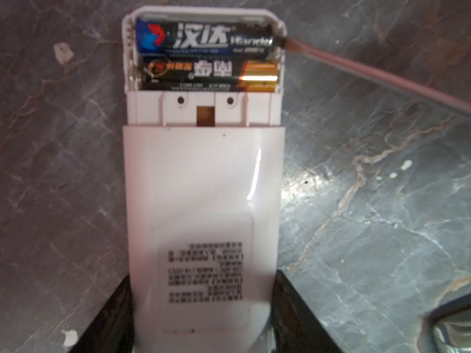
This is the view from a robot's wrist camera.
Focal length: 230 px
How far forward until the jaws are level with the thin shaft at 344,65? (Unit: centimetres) 2.7 centimetres more.
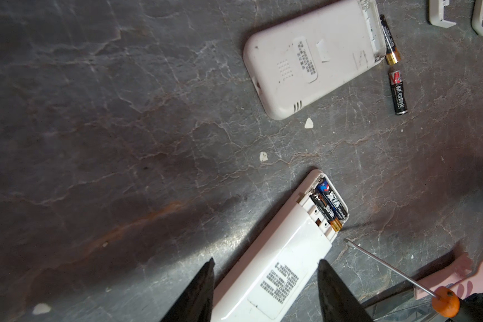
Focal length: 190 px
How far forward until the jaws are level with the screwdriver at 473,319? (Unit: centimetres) 0.7 centimetres more.
